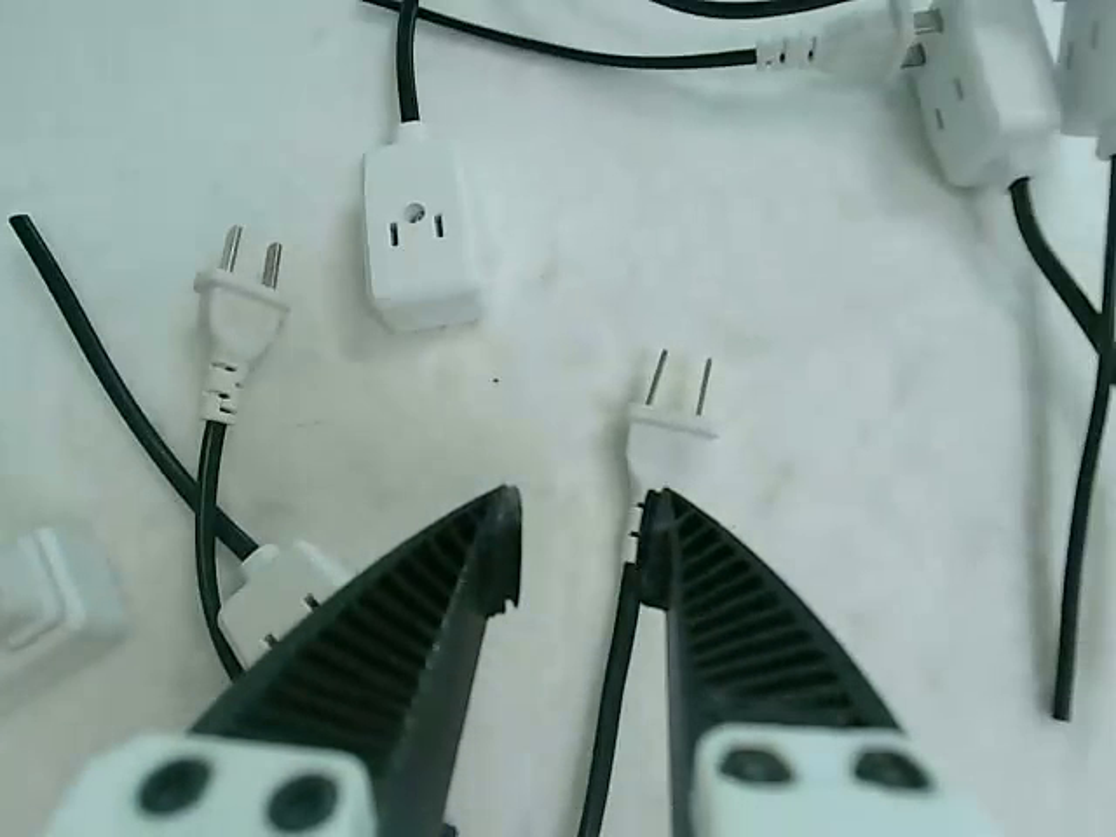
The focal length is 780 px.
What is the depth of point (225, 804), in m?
0.07
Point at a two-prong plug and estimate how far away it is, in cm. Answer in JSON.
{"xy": [675, 424], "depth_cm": 20.1}
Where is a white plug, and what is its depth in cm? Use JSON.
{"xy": [846, 46], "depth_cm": 21.5}
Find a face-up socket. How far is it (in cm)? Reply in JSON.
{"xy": [421, 236], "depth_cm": 20.6}
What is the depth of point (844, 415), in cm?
20.2
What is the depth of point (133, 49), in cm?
26.1
